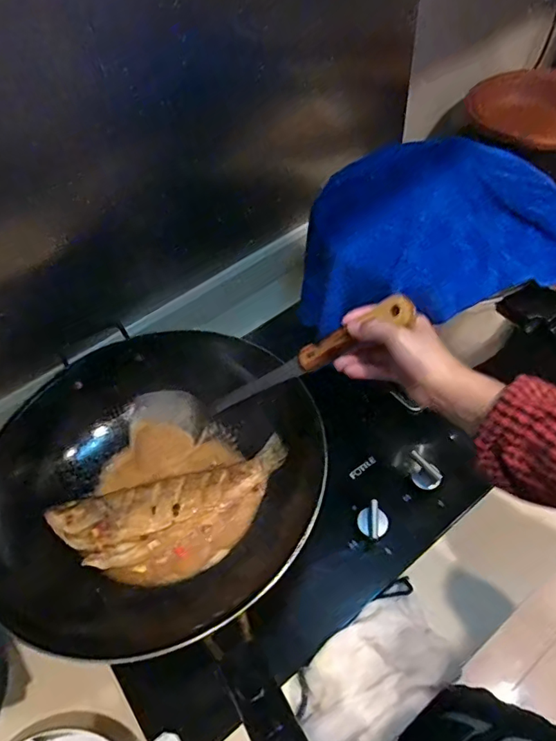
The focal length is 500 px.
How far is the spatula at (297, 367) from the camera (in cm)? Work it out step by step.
Endpoints: (131, 426), (416, 312)
True size ≈ 33.6 cm
Size in the image = √((416 − 131)² + (426 − 312)²) = 307 px
Depth = focal length × true size ÷ size in the image = 500 × 33.6 ÷ 307 = 54.7 cm
